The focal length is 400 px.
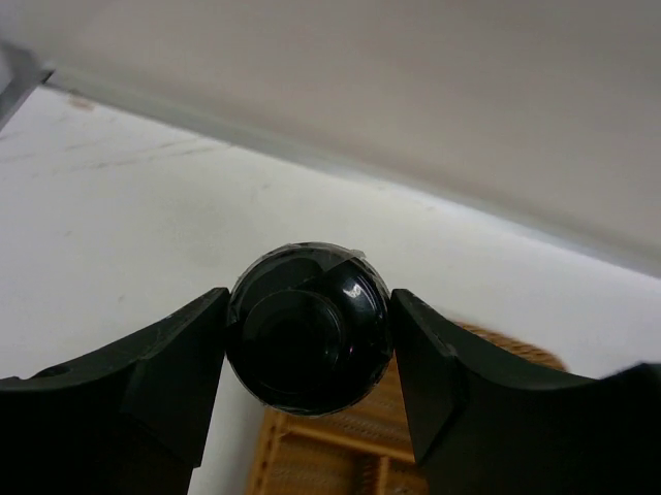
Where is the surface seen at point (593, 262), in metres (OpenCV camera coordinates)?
(0.372, 0.013, 0.549)

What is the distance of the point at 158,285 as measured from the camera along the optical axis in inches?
16.26

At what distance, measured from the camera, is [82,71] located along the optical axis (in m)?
0.51

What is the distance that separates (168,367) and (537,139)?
1.529 ft

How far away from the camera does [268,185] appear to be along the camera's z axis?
49.2 cm

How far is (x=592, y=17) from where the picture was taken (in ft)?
1.05

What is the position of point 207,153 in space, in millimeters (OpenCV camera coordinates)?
(-143, -123, 494)

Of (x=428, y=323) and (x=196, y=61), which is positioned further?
(x=196, y=61)

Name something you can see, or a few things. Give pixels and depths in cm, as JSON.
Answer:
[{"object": "dark-capped bottle", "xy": [307, 340], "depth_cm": 12.7}]

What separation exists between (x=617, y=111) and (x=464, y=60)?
0.16 metres

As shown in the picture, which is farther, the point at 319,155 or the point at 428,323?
the point at 319,155

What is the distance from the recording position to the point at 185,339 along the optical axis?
101 mm

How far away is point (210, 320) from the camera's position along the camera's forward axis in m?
0.12

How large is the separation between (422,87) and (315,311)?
1.183 feet

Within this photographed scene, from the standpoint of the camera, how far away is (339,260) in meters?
0.14

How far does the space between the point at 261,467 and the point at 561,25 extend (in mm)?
435

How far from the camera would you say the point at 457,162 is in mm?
501

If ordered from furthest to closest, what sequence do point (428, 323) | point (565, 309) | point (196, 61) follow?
1. point (565, 309)
2. point (196, 61)
3. point (428, 323)
